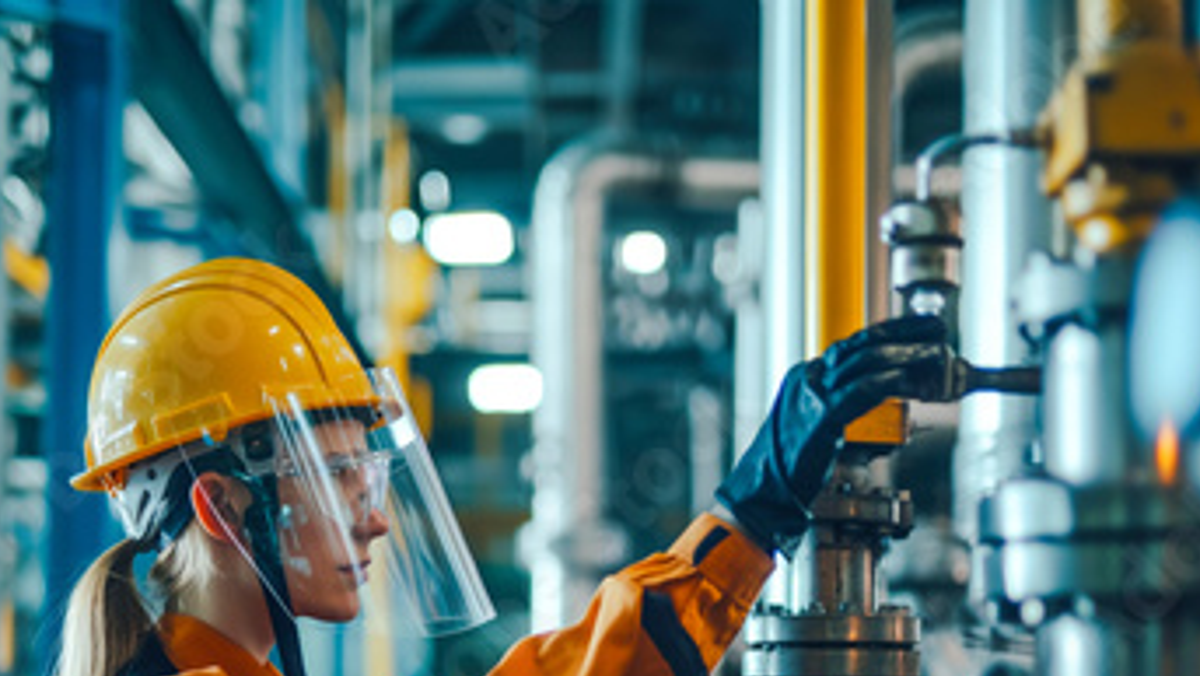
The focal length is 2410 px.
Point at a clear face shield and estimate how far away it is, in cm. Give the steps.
Location: (365, 513)
Edge pixels: (285, 397), (449, 632)
Size in pixels = sqrt((449 - 285)^2 + (632 - 397)^2) = 287 px
Actual size ≈ 26.8 cm
Depth = focal length * actual size / size in pixels = 2410 * 26.8 / 287 = 225.0 cm
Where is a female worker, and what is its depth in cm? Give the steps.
Location: (306, 541)
Edge pixels: (68, 625), (935, 380)
Size in pixels = sqrt((935 - 68)^2 + (625 - 380)^2) = 901 px
Actual size ≈ 81.5 cm
Depth = focal length * actual size / size in pixels = 2410 * 81.5 / 901 = 218.0 cm
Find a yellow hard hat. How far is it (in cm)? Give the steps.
Location: (211, 366)
Edge pixels: (89, 415), (330, 316)
Size in pixels = sqrt((330 - 89)^2 + (415 - 316)^2) = 261 px
Actual size ≈ 25.2 cm
Depth = focal length * actual size / size in pixels = 2410 * 25.2 / 261 = 232.7 cm
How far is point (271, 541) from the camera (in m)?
2.199
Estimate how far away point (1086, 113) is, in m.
1.689
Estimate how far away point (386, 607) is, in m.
2.411
